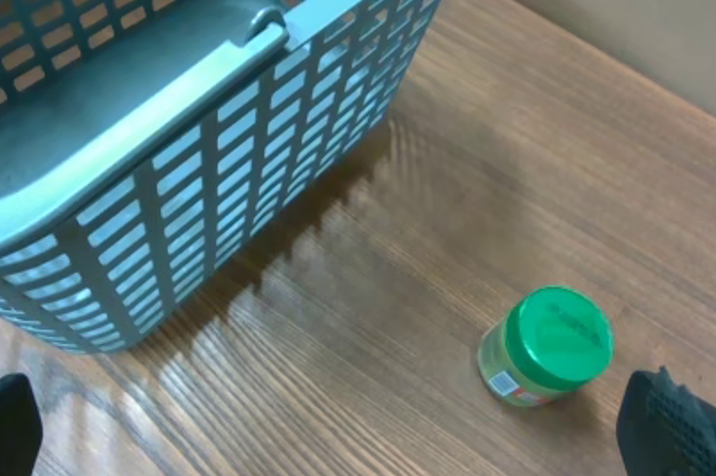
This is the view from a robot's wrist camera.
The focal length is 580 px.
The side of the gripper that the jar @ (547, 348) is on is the right.
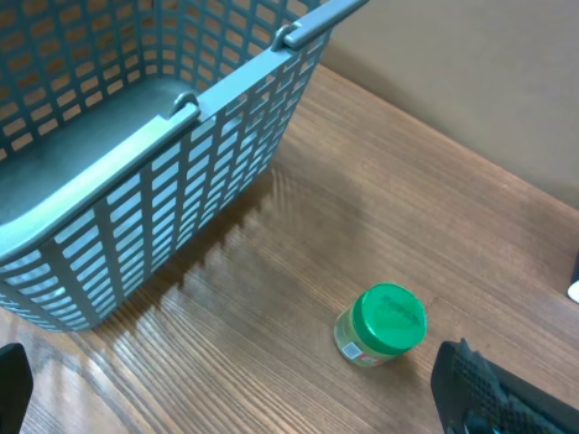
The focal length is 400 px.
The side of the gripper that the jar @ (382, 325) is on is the right.
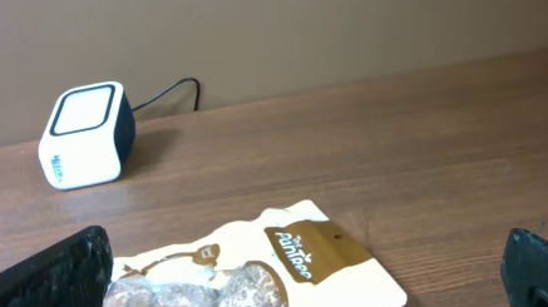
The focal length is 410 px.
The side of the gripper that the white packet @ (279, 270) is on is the left.
